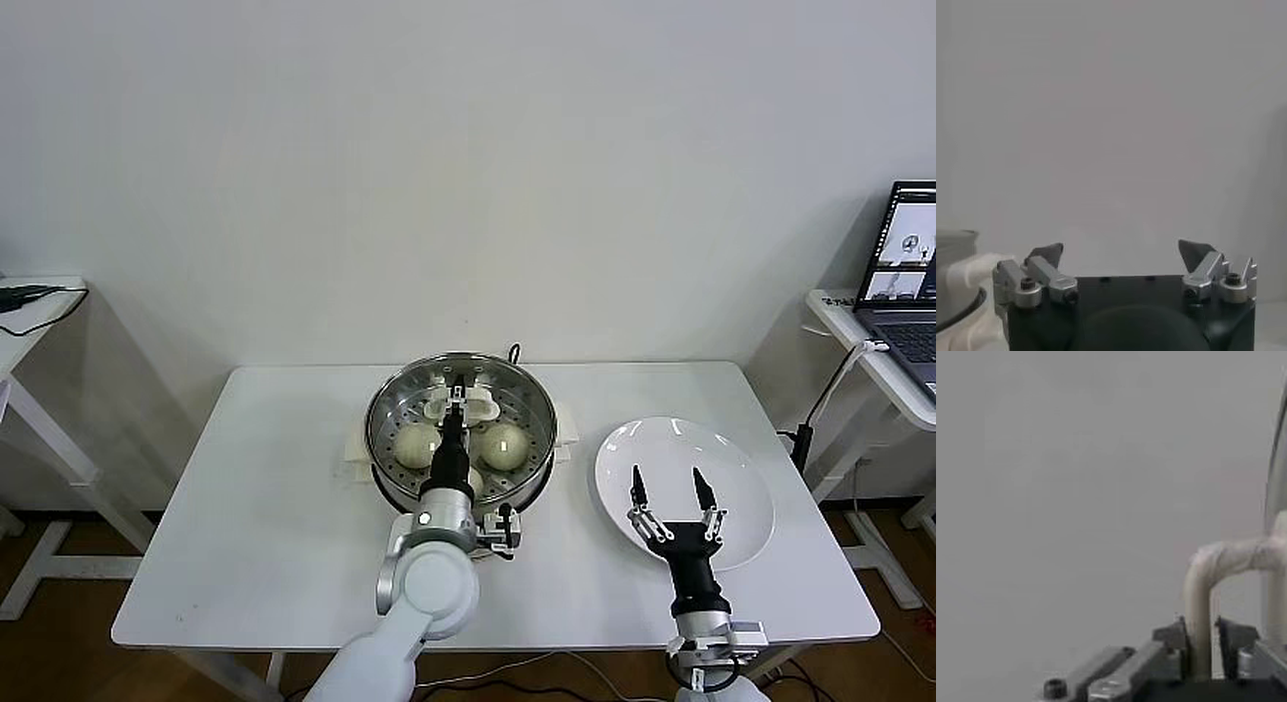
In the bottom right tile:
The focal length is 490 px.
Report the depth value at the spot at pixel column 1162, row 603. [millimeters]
515 millimeters

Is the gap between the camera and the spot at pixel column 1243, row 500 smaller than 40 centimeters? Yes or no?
no

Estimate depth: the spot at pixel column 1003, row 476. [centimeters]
52.0 centimeters

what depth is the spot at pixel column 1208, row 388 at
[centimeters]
50.2 centimeters

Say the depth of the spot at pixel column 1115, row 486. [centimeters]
51.1 centimeters

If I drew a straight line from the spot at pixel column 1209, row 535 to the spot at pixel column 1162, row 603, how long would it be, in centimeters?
8.8 centimeters

